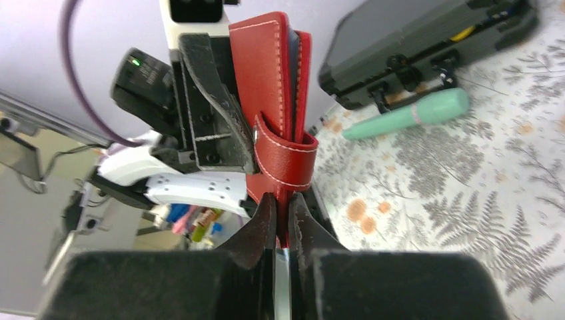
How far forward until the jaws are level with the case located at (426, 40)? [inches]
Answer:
12.9 inches
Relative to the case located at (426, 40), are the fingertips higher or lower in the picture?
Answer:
lower
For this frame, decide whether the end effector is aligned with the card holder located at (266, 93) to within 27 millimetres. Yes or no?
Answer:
no
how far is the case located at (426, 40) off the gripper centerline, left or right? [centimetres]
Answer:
20.9 centimetres to the right
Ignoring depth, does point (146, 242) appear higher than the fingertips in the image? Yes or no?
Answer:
no
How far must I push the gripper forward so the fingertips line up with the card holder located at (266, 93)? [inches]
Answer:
0.9 inches
